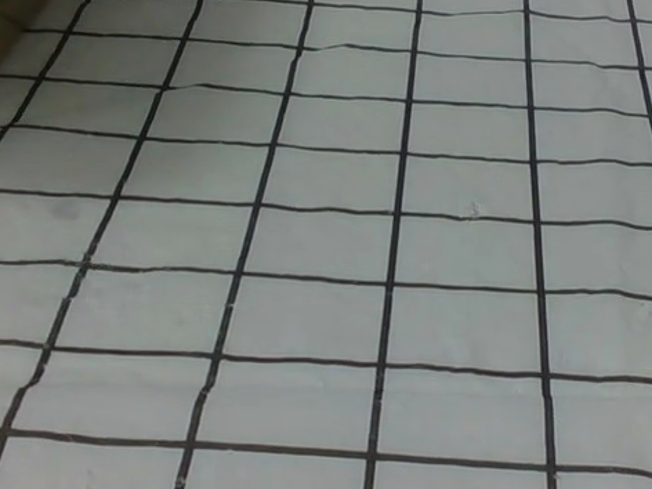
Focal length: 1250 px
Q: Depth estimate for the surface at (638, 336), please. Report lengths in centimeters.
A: ~37.3 centimeters
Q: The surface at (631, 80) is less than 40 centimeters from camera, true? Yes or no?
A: No
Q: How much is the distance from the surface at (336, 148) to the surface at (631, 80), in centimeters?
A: ~13.5 centimeters
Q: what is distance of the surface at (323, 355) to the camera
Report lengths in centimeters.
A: ~36.8 centimeters
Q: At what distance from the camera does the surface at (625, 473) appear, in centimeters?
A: ~32.5 centimeters
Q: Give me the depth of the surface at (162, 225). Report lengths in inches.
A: ~16.7 inches
